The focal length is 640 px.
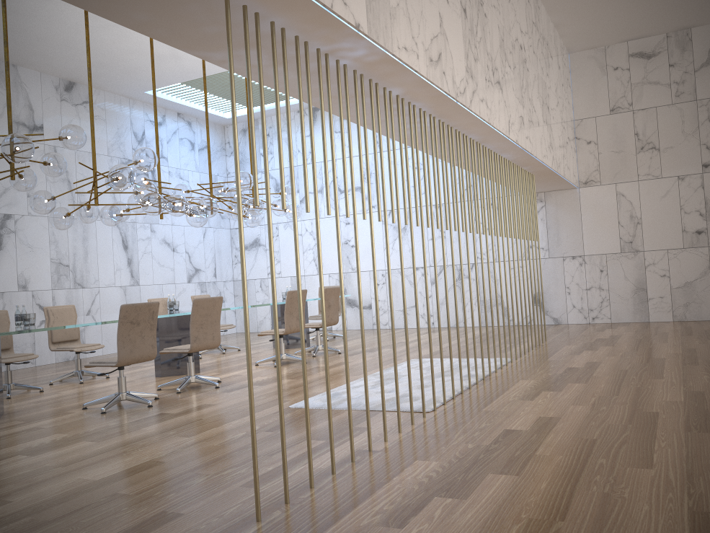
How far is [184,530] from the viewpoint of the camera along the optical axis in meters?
2.89

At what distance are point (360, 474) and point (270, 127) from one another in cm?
1224

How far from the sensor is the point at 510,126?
6.99m

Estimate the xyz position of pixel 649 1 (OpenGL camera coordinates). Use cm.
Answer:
(447, 402, -971)

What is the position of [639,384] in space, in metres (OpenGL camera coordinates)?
(2.50, -1.03, -5.65)

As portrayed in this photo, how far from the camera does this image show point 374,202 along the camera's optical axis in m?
13.6

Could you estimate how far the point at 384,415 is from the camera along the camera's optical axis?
4.22 m

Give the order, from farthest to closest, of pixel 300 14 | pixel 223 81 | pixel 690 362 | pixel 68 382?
pixel 223 81 → pixel 68 382 → pixel 690 362 → pixel 300 14

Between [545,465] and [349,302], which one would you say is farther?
[349,302]

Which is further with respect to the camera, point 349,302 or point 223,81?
point 349,302

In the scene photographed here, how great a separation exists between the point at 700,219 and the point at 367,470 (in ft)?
31.2

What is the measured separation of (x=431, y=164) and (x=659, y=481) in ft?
34.1

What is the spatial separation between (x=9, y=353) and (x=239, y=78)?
6.81 metres

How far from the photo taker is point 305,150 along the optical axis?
3530 millimetres

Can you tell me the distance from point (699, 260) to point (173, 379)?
8.78 meters

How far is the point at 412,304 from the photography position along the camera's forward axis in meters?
13.3

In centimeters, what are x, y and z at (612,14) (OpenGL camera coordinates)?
(408, 399, -1012)

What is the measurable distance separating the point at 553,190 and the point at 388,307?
4113 mm

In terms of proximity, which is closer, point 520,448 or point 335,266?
point 520,448

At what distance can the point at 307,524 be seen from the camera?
2.87 metres

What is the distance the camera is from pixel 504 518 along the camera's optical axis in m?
2.79

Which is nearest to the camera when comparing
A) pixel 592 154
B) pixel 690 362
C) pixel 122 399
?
pixel 122 399

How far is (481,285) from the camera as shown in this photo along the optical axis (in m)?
12.6
